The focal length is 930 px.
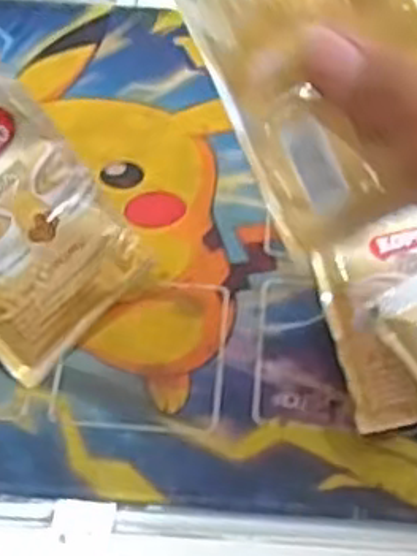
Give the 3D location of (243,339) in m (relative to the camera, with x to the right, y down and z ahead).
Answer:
(0.016, 0.029, 0.430)

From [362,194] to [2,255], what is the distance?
16.3 cm

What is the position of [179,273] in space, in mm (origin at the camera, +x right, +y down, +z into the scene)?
(-14, -2, 450)

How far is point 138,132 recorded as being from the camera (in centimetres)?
50.3

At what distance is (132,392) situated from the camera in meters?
0.416

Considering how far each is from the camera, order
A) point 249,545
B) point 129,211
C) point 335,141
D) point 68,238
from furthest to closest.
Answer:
point 129,211
point 68,238
point 249,545
point 335,141

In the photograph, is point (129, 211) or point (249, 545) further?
point (129, 211)

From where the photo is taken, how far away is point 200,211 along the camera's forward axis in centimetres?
47.2

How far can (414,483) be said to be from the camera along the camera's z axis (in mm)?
389

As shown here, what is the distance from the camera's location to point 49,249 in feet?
1.347

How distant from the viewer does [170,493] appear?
39.0cm

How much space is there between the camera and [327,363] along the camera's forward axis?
42.0cm

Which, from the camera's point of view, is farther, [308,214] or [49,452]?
[49,452]

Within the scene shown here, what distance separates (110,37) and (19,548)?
0.296 metres

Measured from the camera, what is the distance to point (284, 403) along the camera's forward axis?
1.347 feet

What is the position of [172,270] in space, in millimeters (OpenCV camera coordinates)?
(-18, -4, 451)

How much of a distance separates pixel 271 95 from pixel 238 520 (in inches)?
6.94

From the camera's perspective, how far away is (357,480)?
39.0 centimetres

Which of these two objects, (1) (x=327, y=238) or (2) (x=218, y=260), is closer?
(1) (x=327, y=238)

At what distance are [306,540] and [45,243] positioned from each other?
171 millimetres

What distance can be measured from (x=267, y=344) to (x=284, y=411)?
0.115 ft

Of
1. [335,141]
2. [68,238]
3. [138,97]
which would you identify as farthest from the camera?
[138,97]

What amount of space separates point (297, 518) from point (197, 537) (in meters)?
0.043
